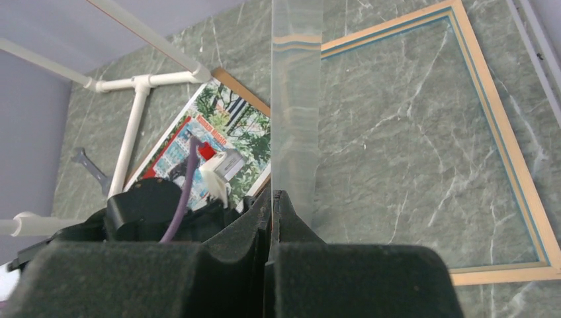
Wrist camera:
Work out how much farther the surface at [259, 55] lies from the camera than the surface at [423, 83] does. Tell me briefly. Answer: 15.1 cm more distance.
How far is the surface at [463, 71] from me, looking through this camera? Answer in a sentence. Answer: The depth is 45.6 cm.
Could you estimate how far the surface at [235, 105] is from the camera? Answer in a sentence. Answer: It's 61.2 cm away.
Who's farther from the camera here, the surface at [360, 34] or the surface at [22, 169]? Answer in a sentence. Answer: The surface at [22, 169] sits farther back.
the surface at [310, 240] further than 5.9 cm from cam Answer: yes
If I drew a straight line from the surface at [22, 169] to the surface at [259, 55], how long would it be? Tell me briefly. Answer: Around 70.2 cm.
